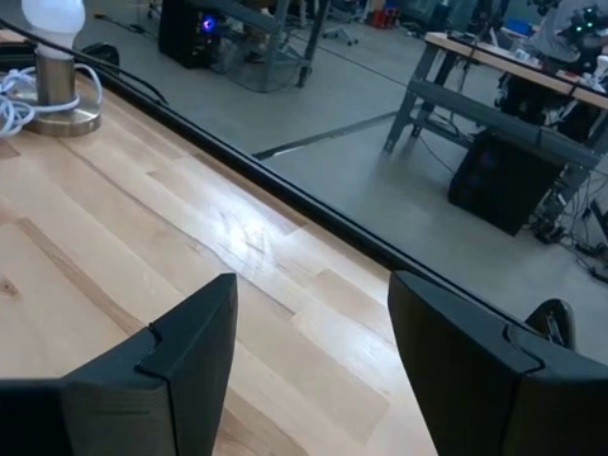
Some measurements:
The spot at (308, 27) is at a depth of 3.76 m.
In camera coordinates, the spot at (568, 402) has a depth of 0.05 m.
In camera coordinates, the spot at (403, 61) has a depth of 5.08 m.
